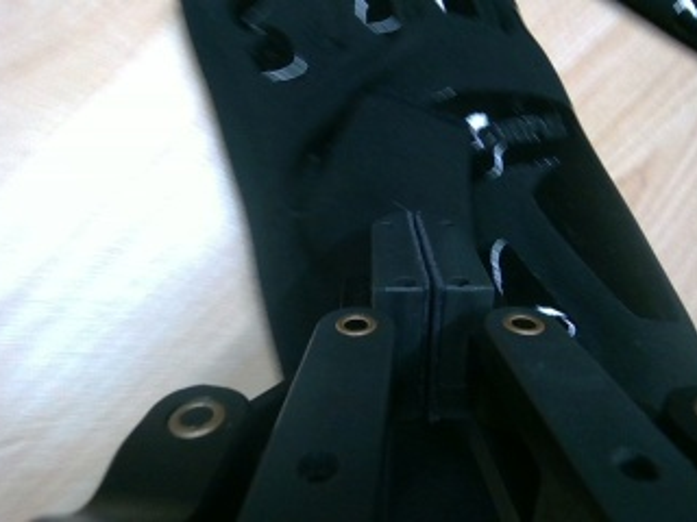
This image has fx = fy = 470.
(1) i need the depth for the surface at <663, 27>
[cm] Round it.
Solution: 16
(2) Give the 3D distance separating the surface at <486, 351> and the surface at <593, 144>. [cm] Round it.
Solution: 10
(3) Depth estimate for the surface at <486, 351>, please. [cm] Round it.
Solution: 7
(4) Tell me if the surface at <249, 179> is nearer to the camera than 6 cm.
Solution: No
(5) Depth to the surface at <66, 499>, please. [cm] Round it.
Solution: 10
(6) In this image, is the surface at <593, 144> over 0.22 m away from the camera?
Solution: No
